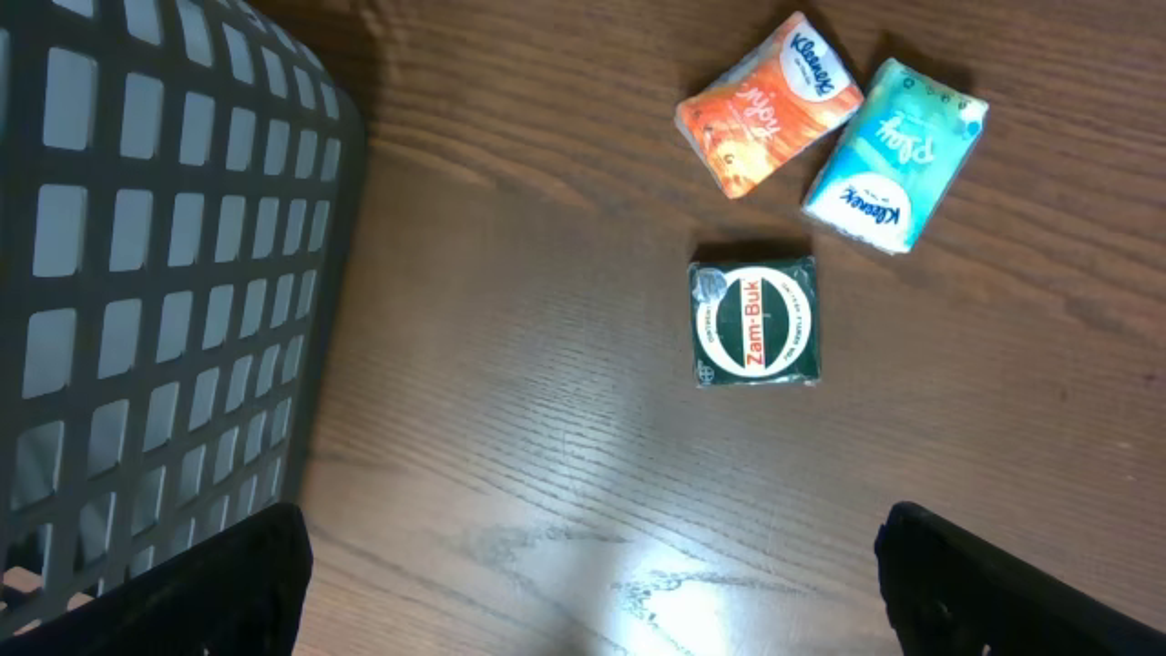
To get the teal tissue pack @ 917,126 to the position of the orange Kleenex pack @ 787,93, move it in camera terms 0.057 metres to the left, 0.016 metres up and 0.005 metres forward.
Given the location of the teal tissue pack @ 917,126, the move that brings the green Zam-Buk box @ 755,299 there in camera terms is 0.065 metres to the right, 0.076 metres up and 0.030 metres back.
